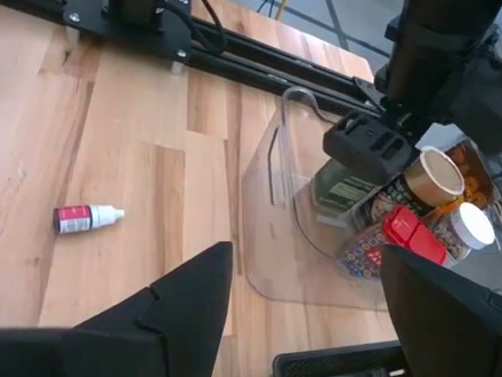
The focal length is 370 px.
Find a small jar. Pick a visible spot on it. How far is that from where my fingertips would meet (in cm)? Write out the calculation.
Where the fingertips would meet: at (316, 255), depth ≈ 10.9 cm
Small jar: at (463, 232), depth ≈ 34.0 cm
Forward = object depth - fingertip depth = 34.0 - 10.9 = 23.1 cm
Right of the fingertips ≈ 15.9 cm
Down from the fingertips ≈ 1.8 cm
Distance = √(forward² + right² + down²) = √(23.1² + 15.9² + 1.8²) = 28.1 cm
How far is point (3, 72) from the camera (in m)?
0.320
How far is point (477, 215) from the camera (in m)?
0.354
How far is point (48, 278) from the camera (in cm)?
25.3
